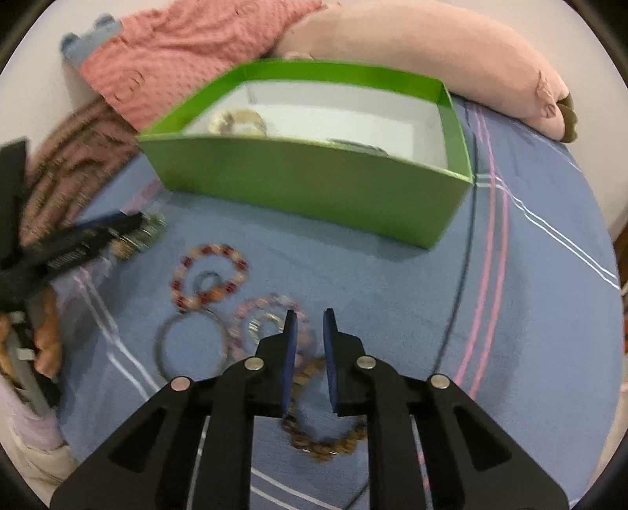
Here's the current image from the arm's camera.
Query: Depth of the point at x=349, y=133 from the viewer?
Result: 9.8 in
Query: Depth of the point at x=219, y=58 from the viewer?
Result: 13.3 in
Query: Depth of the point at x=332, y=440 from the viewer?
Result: 4.4 in
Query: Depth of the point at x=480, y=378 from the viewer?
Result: 4.6 in
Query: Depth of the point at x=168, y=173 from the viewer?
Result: 7.8 in
